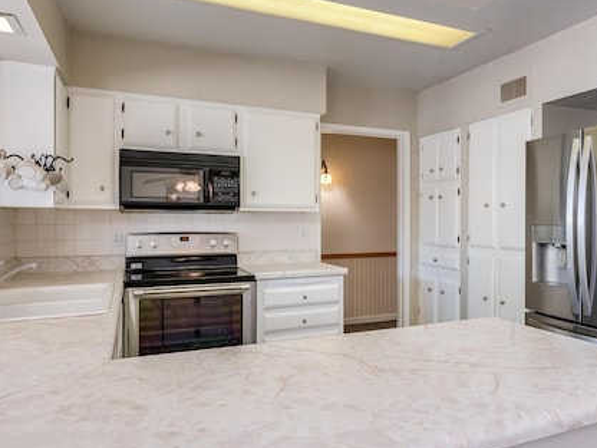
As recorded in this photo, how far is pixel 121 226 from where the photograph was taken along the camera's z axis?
338 cm

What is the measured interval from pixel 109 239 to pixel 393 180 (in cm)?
366

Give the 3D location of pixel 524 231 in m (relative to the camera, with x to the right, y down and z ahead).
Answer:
(1.54, 0.05, 2.90)

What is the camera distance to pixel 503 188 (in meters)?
3.19

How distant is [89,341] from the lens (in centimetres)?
135

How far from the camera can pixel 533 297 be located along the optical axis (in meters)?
2.61

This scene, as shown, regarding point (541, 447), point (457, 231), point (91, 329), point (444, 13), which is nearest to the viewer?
point (541, 447)

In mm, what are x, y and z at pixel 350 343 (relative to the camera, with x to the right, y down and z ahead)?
(142, 319, 1183)

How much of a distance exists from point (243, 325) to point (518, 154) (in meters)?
2.27

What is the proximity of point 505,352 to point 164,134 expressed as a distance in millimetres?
2774

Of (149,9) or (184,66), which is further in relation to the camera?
(184,66)

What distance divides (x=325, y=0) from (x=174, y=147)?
4.77 feet

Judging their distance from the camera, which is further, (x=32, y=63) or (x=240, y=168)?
(x=240, y=168)

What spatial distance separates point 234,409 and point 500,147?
3090 millimetres

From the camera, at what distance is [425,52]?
3253 millimetres

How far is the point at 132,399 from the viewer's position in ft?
2.79

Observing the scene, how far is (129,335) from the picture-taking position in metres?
2.74

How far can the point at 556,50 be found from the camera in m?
2.83

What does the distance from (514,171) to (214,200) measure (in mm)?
2156

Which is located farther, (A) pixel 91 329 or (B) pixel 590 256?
(B) pixel 590 256

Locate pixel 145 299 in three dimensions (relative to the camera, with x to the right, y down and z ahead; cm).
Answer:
(-90, 45, 278)

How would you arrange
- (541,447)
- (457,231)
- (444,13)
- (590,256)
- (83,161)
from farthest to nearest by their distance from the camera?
(457,231) > (83,161) > (444,13) > (590,256) > (541,447)

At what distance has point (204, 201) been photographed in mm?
3187
